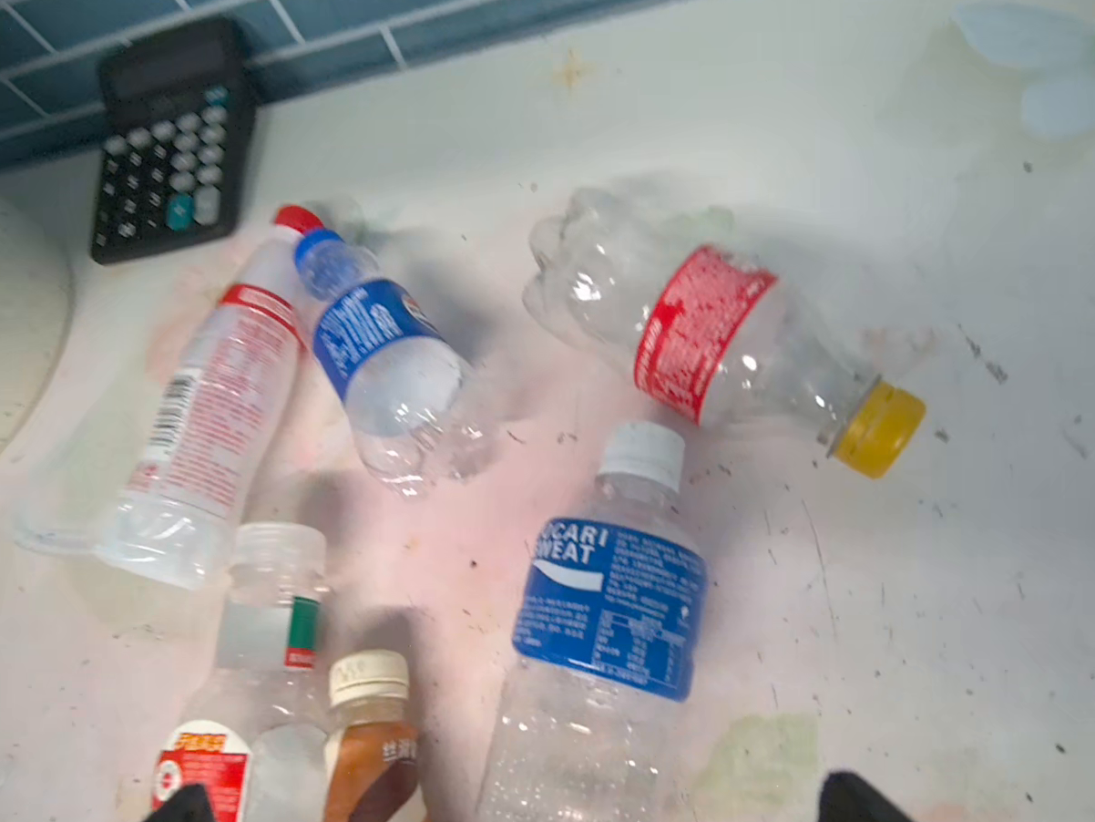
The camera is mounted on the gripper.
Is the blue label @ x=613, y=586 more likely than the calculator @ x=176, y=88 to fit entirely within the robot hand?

Yes.

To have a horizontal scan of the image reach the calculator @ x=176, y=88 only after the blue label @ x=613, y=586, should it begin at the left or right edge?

Right.

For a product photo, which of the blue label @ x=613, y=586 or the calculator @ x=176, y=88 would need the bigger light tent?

The calculator.

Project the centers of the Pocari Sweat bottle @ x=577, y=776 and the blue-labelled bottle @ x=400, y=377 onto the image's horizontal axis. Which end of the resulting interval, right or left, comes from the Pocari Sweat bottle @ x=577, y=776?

Right.

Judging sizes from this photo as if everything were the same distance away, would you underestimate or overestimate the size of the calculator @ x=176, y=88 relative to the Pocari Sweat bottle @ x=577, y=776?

Underestimate.

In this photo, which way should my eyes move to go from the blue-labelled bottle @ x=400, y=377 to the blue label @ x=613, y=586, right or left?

Right.

